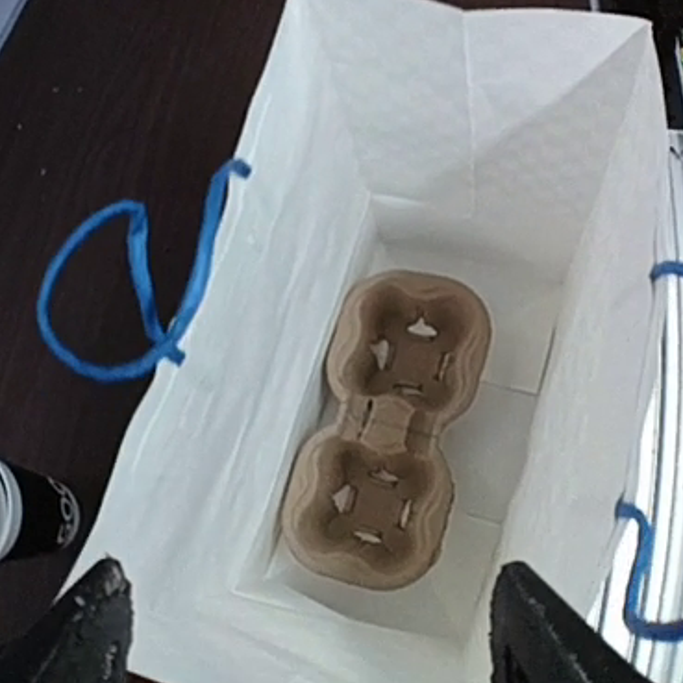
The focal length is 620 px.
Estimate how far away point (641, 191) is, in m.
0.205
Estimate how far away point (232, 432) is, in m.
0.286
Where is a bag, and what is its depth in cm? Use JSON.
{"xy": [437, 126], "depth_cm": 31.7}
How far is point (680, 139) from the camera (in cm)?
47.0
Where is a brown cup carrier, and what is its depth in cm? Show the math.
Position in the image: (391, 432)
Opposite edges: (348, 584), (421, 272)
Span in pixels = √((421 − 348)² + (584 − 272)²) = 320 px
Actual span ≈ 21.6 cm
Distance = focal length × actual span ÷ span in pixels = 620 × 21.6 ÷ 320 = 41.9 cm
